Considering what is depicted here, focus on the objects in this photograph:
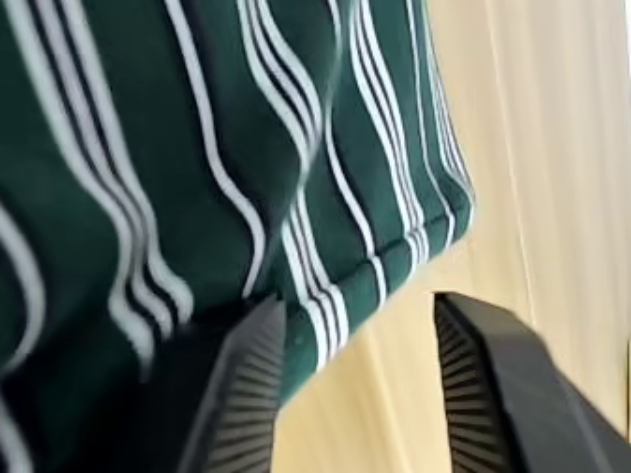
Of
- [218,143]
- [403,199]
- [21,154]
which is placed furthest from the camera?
[403,199]

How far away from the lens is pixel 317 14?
11.3 cm

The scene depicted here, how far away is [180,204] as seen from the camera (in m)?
0.08

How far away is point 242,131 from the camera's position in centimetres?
9.4

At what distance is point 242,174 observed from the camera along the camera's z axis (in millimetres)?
92

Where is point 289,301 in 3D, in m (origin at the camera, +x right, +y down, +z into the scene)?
(-0.005, 0.012, 0.103)

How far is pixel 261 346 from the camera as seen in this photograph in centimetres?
7.9

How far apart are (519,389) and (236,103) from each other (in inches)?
2.37

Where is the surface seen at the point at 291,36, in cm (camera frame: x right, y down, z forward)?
(-0.4, -3.6, 10.5)

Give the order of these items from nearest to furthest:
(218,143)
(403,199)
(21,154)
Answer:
(21,154) < (218,143) < (403,199)

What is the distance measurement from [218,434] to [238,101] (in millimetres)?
54

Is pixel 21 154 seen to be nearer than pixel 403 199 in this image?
Yes

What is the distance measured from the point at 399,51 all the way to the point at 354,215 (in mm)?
49

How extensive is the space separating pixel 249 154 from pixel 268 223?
0.01m

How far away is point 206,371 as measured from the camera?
0.07m

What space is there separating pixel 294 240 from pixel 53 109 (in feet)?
0.16

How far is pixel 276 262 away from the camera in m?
0.10

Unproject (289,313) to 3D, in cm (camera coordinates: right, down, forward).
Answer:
(-0.5, 1.4, 10.3)

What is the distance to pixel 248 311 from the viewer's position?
8.6 cm

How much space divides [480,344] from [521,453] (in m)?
0.02

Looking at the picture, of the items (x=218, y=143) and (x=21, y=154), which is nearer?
(x=21, y=154)

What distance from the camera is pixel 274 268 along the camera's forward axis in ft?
0.33
